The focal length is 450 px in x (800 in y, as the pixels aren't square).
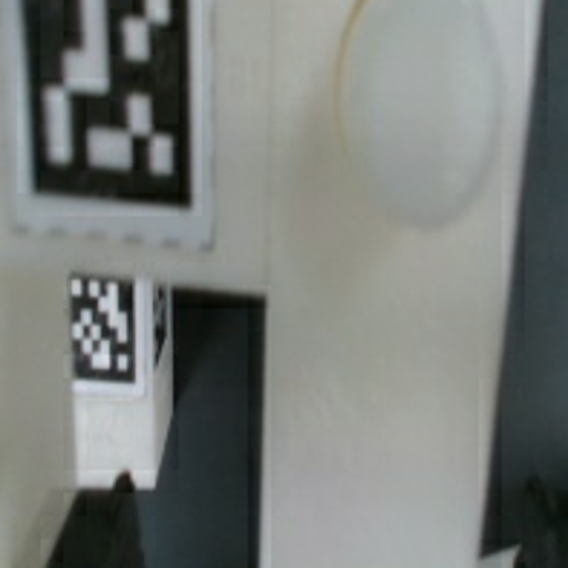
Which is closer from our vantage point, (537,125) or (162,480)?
(537,125)

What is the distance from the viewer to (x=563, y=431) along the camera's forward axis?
0.164 metres

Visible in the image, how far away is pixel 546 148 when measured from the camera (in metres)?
0.148

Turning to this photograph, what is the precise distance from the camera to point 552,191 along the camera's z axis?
0.151 m

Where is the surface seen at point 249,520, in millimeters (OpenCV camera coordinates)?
(-13, 51, 176)

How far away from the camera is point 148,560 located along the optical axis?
0.590ft

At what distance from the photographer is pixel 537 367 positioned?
161 mm

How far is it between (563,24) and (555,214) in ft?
0.114

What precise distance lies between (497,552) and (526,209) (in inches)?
2.97

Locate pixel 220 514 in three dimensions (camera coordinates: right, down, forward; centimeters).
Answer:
(-2.4, 5.0, 17.6)

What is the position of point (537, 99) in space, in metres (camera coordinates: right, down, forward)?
(0.083, -0.034, 0.146)

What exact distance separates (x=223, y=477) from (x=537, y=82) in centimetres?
13.4

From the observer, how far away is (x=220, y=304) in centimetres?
16.2

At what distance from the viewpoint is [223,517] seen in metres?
0.176

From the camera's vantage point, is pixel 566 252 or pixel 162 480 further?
pixel 162 480

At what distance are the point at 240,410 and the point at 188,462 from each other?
23 mm

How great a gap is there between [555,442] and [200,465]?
0.131 m

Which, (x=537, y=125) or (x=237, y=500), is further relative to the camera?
(x=237, y=500)

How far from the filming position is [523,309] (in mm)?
158

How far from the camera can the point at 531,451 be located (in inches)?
6.54
